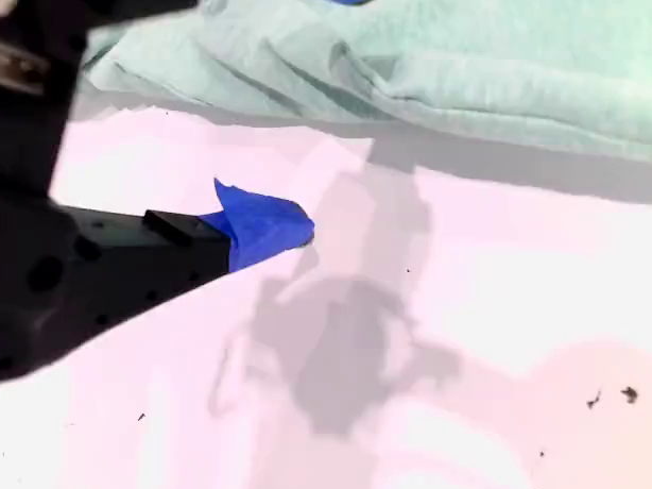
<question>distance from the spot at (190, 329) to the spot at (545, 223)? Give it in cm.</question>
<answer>~13.9 cm</answer>
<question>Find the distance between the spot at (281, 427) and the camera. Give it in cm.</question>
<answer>Its depth is about 13.9 cm.</answer>
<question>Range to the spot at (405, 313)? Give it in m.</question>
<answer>It's 0.121 m away.</answer>
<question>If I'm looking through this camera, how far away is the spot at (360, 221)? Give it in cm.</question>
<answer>Looks like 13.6 cm.</answer>
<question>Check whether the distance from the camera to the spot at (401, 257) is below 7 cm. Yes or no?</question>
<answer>no</answer>
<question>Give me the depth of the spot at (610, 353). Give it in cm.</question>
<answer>Roughly 9.2 cm from the viewpoint.</answer>
